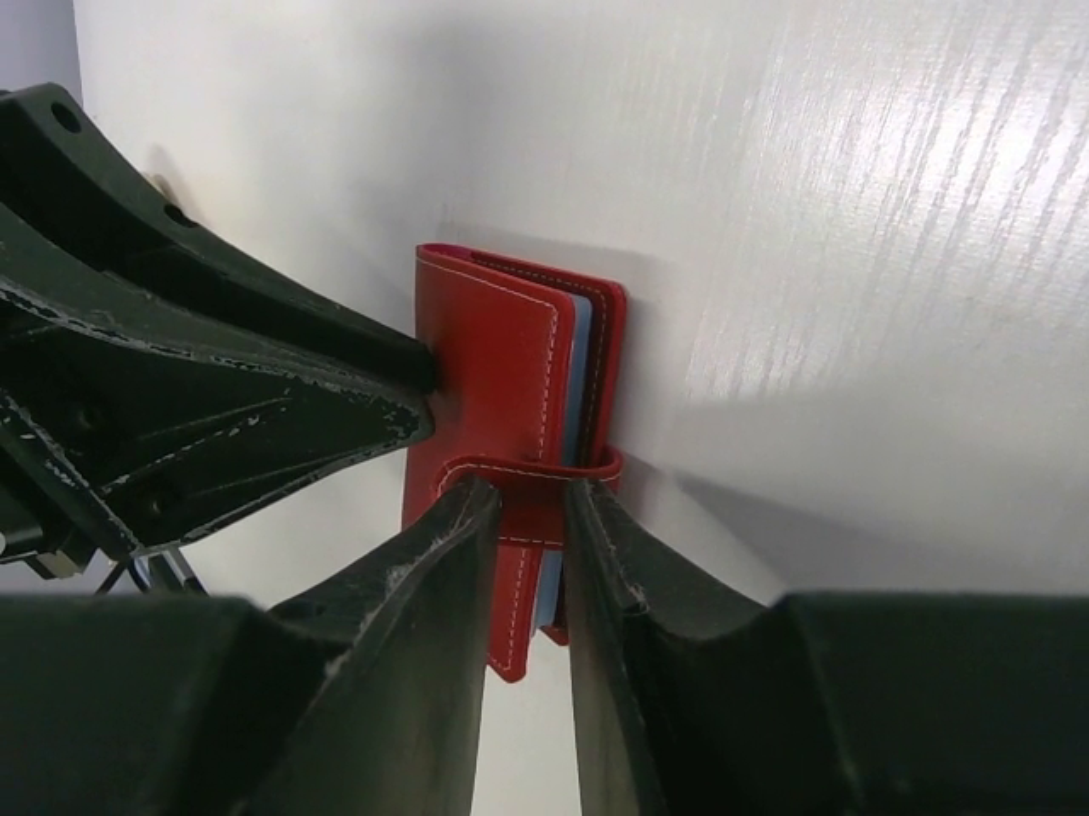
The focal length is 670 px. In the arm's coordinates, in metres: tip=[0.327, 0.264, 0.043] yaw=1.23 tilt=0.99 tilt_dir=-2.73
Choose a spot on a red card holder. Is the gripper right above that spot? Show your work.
Red card holder: at (494, 313)
Going straight down, the gripper lands at: (532, 489)
Error right in the picture ≈ -0.024 m
Error up in the picture ≈ 0.037 m
Picture right, in the arm's axes = (cos(yaw), sin(yaw)) = (cos(1.23), sin(1.23)) = (0.334, 0.942)
Picture up, in the arm's axes = (-sin(yaw), cos(yaw)) = (-0.942, 0.334)
Move = error right × picture right + error up × picture up = -0.024 × (0.334, 0.942) + 0.037 × (-0.942, 0.334) = (-0.043, -0.010) m
Goal = tip + move = (0.327, 0.264) + (-0.043, -0.010) = (0.284, 0.254) m
Length of the move = √((-0.043)² + (-0.010)²) = 0.044 m
Lined up (within 0.02 m)? 0.044 ≥ 0.02, so no
